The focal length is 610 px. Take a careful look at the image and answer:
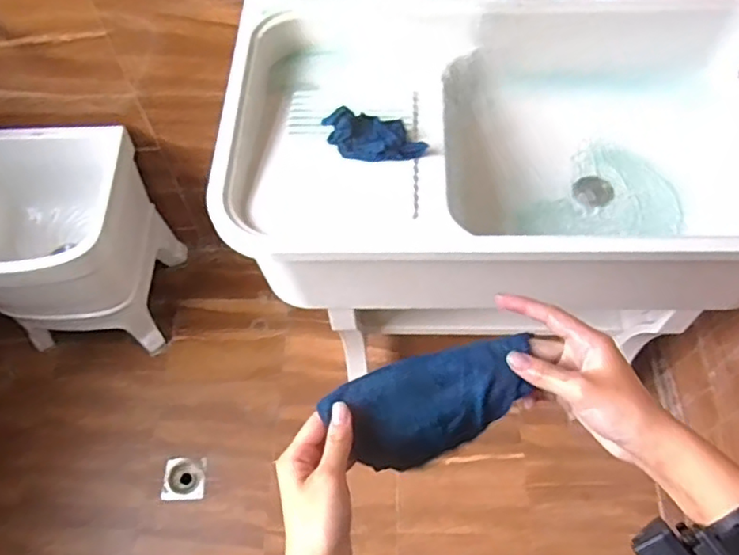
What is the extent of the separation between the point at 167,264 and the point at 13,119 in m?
0.52

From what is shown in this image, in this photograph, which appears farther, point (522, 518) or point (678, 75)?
point (522, 518)

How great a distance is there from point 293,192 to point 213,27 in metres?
0.49

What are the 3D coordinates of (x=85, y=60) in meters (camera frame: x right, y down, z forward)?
(-0.584, -0.442, 1.298)

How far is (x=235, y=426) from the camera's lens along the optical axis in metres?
1.53

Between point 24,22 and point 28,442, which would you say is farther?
point 28,442

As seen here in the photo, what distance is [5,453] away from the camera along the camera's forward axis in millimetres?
1574

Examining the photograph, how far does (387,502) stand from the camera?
138.6 centimetres

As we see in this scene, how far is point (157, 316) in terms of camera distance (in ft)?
5.41

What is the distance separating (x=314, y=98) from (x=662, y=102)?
61.8cm

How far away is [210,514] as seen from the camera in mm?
1381

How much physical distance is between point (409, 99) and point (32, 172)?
3.091 feet

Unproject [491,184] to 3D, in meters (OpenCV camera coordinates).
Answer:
(0.217, -0.161, 1.085)

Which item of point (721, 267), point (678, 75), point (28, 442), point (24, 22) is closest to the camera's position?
point (721, 267)

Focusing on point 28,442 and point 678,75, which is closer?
point 678,75

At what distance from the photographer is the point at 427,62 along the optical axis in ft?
3.62

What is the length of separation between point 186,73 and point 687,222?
1018mm

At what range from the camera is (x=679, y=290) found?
97.5cm

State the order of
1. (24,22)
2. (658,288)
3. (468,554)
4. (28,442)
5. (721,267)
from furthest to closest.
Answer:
(28,442)
(468,554)
(24,22)
(658,288)
(721,267)

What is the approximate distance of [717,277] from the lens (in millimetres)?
907

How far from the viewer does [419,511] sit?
4.562ft

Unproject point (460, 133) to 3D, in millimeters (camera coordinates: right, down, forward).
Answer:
(159, -249, 1083)

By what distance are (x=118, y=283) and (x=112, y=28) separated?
53.6cm
